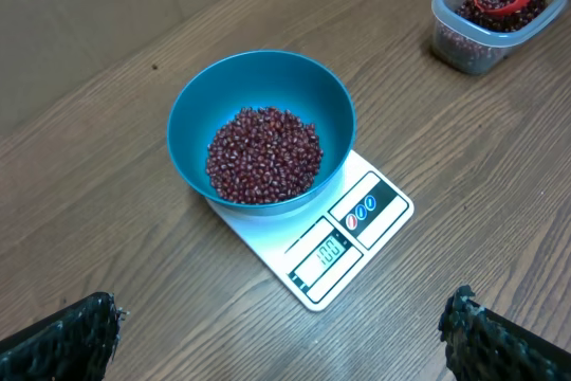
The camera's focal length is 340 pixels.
From the wrist camera, does the white scale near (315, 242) show up left or right of the gripper?
right
How far is the blue bowl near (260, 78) from the end effector fingertips, in m? Just the number.
0.306
Distance the end effector must still advance to come level with the white scale, in m? Just the number.
0.209
